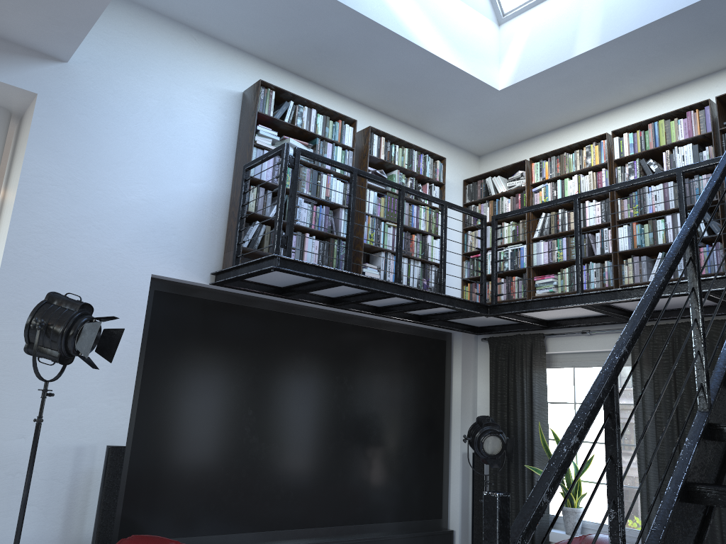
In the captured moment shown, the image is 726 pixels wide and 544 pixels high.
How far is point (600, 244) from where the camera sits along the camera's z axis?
18.4 feet

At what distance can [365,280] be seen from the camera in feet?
15.6

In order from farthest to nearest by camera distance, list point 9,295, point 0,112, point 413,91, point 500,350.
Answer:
point 500,350
point 413,91
point 0,112
point 9,295

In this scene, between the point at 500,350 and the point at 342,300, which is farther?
the point at 500,350

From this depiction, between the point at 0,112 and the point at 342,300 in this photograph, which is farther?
the point at 342,300

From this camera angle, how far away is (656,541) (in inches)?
64.8

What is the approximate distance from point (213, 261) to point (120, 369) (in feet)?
3.51

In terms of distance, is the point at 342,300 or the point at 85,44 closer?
the point at 85,44

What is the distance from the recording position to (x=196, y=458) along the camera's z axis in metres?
4.74

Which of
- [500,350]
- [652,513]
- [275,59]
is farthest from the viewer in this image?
[500,350]

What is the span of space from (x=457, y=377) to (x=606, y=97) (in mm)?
3140

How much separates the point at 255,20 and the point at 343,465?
3.87 metres

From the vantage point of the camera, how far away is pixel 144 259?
4.63 m

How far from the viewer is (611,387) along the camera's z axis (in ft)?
5.31

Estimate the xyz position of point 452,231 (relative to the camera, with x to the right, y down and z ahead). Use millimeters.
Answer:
(979, -170, 6854)

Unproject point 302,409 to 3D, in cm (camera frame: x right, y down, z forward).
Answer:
(-52, 140, 541)

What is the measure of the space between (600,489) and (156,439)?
12.5 ft

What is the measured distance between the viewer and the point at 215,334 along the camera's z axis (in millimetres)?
5016

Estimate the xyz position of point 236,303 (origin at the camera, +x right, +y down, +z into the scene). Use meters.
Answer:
(-1.04, 0.47, 5.18)

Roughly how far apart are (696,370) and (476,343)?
484 cm

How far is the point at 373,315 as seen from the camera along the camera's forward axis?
5.93m

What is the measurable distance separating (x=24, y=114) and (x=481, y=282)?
154 inches

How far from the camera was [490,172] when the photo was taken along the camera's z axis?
6.82 meters
